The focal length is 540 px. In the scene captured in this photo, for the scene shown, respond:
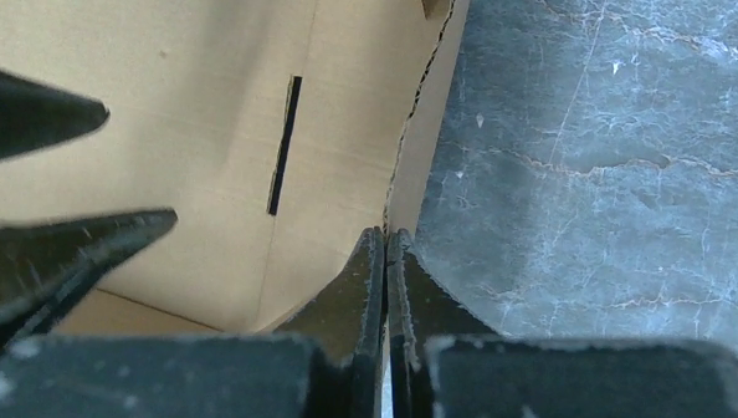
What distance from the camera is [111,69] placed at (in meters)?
0.250

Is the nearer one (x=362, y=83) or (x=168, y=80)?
(x=362, y=83)

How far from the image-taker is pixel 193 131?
243mm

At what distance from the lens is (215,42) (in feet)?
0.771

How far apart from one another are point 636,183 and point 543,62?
62 mm

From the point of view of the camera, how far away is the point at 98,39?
25.0cm

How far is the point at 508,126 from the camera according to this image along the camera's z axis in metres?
0.220

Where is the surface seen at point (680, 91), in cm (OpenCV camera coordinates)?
(12.3, -4.6, 20.4)

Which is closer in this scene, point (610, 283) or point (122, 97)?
point (610, 283)

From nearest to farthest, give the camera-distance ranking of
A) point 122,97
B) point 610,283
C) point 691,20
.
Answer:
point 691,20 < point 610,283 < point 122,97

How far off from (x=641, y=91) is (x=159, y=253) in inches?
8.74

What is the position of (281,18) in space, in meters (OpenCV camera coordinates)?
(-0.037, -0.081, 0.225)

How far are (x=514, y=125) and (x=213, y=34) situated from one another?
13.7 cm

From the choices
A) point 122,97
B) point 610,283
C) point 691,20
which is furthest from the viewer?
point 122,97

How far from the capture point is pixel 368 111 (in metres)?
0.219

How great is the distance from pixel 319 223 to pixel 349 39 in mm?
78

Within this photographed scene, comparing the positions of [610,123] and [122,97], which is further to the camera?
[122,97]

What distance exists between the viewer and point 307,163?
0.756 ft

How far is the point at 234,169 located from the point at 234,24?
0.208 feet

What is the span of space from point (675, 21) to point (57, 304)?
0.763 ft

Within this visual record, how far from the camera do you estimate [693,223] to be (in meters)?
0.213

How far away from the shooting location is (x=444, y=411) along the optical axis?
0.103ft

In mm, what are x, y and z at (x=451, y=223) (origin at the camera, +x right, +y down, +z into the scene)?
(36, 6, 234)
